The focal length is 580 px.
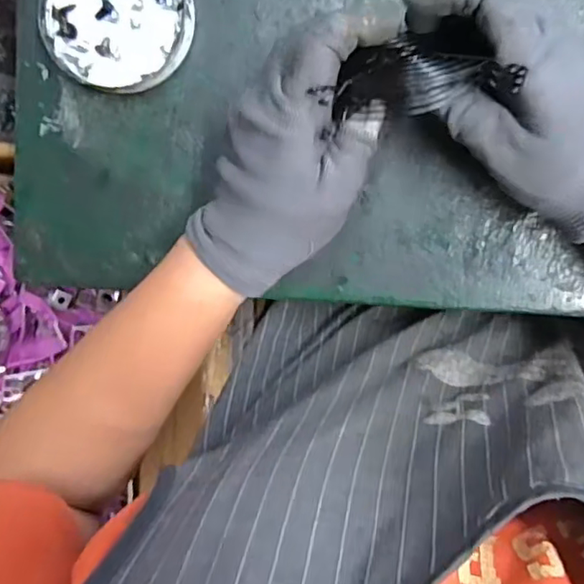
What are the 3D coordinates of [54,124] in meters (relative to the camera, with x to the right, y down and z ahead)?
(-0.143, -0.104, 0.347)

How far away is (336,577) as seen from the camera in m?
0.214

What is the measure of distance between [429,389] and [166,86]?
22.9cm

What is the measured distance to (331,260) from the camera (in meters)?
0.335

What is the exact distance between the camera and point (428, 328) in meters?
0.377

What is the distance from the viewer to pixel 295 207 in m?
0.269

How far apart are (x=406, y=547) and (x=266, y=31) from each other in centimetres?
26.5

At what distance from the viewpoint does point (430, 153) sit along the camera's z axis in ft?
1.042

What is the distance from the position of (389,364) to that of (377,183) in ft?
0.342

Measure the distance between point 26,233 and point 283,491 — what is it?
0.228 m

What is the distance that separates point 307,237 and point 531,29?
0.137 m

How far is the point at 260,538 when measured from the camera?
0.226 meters

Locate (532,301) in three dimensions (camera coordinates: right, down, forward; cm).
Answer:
(13.7, 0.3, 32.2)

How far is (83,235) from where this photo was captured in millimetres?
353

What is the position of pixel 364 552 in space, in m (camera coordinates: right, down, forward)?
(0.027, 0.091, 0.221)

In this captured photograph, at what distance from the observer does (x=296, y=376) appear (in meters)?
0.384

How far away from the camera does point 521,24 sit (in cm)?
22.8
